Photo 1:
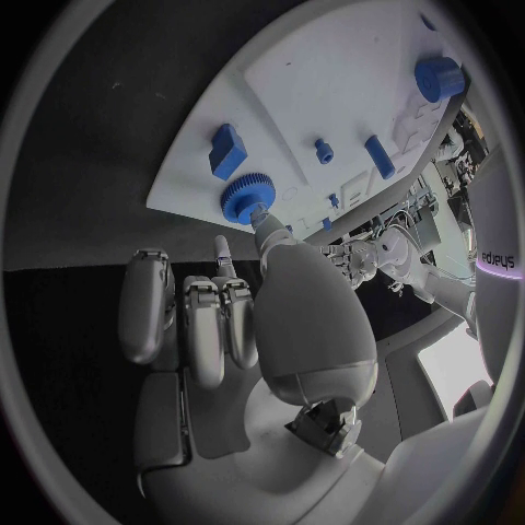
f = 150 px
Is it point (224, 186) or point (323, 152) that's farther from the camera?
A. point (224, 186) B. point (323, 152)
A
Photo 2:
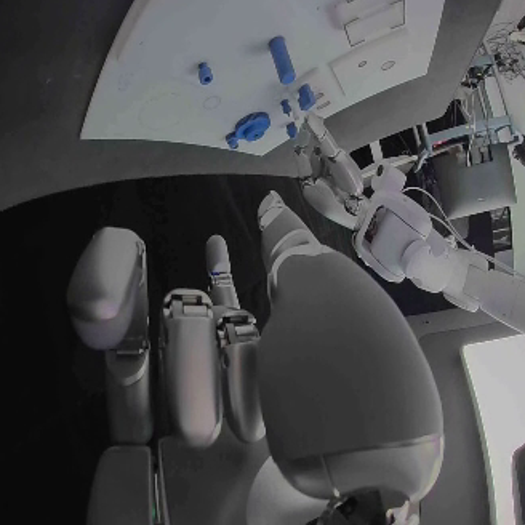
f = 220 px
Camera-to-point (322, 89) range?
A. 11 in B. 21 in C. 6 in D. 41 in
A
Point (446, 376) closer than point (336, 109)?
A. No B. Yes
A
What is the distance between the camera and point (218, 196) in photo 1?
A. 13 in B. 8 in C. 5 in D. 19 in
C
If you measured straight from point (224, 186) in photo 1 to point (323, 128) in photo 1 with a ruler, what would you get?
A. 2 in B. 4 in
B
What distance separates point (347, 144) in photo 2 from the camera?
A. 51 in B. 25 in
B
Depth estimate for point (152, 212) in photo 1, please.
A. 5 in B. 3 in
A
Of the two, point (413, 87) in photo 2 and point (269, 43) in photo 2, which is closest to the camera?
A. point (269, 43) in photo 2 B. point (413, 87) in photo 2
A
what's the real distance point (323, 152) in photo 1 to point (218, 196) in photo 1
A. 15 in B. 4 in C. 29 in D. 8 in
B
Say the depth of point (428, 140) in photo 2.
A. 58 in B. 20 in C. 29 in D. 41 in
D
